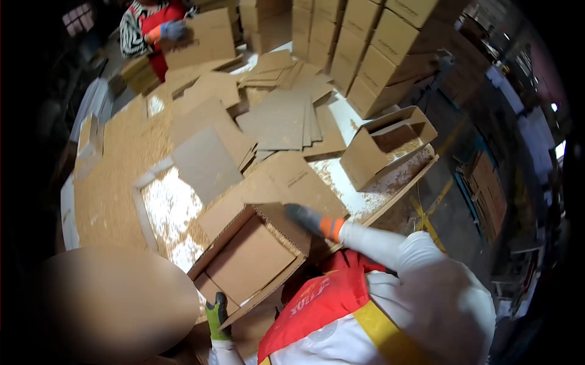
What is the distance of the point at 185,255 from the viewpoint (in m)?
0.57

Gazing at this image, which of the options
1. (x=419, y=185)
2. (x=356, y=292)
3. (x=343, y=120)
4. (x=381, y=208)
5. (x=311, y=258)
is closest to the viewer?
(x=356, y=292)

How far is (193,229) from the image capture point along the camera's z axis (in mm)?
596

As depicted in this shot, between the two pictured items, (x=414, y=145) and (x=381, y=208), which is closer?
(x=414, y=145)

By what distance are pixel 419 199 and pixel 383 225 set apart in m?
0.58

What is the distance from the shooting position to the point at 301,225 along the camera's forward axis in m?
0.42

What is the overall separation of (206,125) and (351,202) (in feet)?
1.99

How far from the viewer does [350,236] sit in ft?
1.34

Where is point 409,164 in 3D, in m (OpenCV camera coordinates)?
(0.528, -0.058, 0.734)

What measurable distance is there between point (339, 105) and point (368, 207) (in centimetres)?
47.8

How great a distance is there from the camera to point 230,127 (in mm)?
653

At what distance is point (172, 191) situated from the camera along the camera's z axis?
2.130ft

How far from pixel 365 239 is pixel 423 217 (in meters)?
1.64

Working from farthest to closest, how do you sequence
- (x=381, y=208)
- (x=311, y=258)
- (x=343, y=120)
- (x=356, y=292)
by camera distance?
1. (x=343, y=120)
2. (x=381, y=208)
3. (x=311, y=258)
4. (x=356, y=292)

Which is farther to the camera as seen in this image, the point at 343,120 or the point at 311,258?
the point at 343,120

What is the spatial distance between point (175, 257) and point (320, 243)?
0.55 meters

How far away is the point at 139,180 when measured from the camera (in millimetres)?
587

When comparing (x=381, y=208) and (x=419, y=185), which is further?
(x=419, y=185)

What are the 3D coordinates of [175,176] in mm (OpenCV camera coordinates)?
(-500, -2, 676)

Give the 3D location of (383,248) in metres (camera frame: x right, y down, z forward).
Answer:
(0.200, 0.160, 0.360)

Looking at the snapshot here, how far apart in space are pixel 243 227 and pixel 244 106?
599 millimetres

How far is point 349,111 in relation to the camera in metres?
0.81

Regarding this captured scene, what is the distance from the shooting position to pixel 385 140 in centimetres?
58.9
